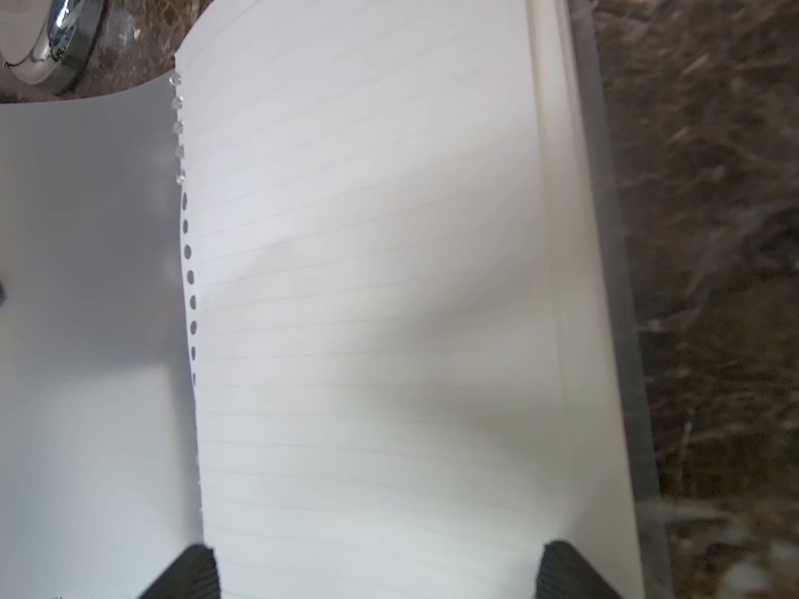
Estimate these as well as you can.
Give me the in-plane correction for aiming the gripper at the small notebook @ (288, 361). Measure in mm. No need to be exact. Left: 31 mm / up: 6 mm.
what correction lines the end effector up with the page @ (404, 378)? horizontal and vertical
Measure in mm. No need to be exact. Right: 7 mm / up: 15 mm.
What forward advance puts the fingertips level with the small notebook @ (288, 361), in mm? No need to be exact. Approx. 65 mm.
